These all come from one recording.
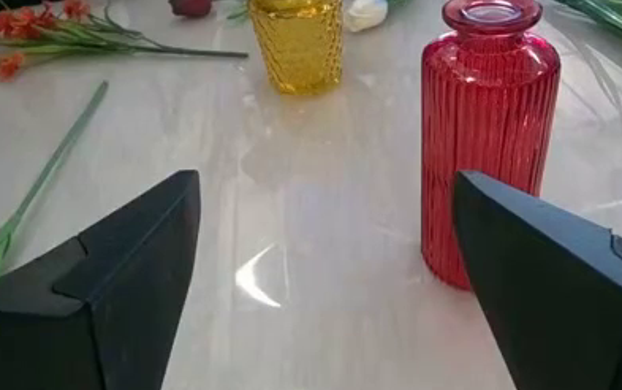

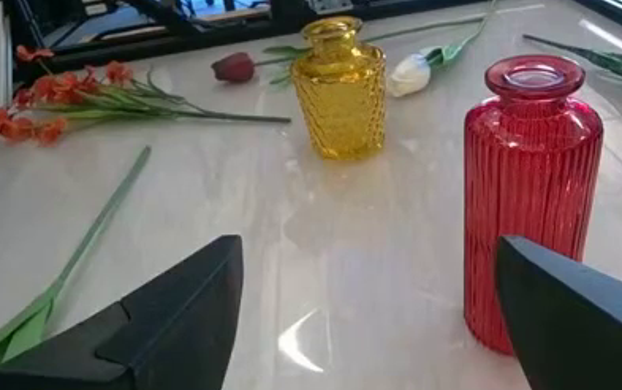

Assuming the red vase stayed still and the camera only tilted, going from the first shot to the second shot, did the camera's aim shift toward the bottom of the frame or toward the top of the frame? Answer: toward the top of the frame
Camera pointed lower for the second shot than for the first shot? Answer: no
